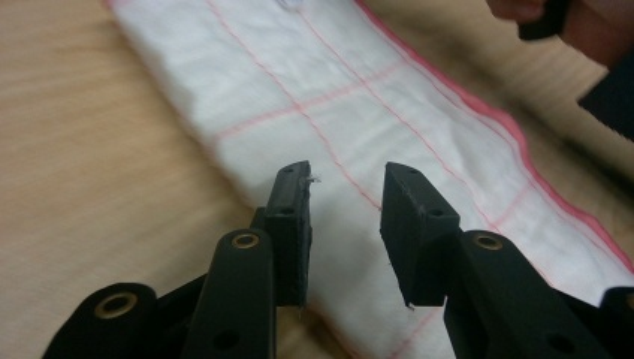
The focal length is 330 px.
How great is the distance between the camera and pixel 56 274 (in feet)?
0.324

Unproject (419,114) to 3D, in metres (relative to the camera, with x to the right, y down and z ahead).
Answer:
(0.055, -0.035, 0.173)

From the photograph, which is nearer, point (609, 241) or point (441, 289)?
point (441, 289)

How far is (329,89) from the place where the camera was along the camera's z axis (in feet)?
0.537

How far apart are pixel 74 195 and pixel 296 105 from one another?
0.093 metres

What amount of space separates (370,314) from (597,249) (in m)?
0.128

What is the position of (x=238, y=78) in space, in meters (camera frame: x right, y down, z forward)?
(-0.035, -0.046, 0.146)

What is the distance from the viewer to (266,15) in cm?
17.4

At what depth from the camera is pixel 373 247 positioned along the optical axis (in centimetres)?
11.3

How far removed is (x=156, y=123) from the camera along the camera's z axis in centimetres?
13.4

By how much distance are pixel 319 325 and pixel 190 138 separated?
8.9 centimetres

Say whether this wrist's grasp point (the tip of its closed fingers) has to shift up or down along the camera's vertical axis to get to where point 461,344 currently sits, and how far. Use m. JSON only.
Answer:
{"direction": "down", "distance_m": 0.027}

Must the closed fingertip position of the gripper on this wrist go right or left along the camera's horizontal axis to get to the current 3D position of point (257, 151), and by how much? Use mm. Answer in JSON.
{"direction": "left", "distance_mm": 33}

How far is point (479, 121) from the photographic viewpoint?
18.6cm

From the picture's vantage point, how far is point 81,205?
4.37 inches

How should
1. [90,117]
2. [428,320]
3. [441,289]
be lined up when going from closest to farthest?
[441,289] → [428,320] → [90,117]

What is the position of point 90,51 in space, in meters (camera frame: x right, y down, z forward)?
(-0.103, -0.058, 0.145)

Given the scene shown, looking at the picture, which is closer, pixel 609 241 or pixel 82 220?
pixel 82 220

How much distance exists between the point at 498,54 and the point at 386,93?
11.8 cm

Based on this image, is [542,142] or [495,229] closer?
[495,229]

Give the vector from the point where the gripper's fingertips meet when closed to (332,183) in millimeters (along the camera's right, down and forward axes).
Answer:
(-3, -6, 16)

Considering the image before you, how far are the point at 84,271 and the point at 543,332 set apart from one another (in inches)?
4.68

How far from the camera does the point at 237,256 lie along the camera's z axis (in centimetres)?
6.3

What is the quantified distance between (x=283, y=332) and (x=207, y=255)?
37 millimetres

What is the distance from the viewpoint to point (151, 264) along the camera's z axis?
0.350 ft

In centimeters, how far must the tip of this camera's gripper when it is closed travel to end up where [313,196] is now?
1.3

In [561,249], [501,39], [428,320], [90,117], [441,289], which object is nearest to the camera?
[441,289]
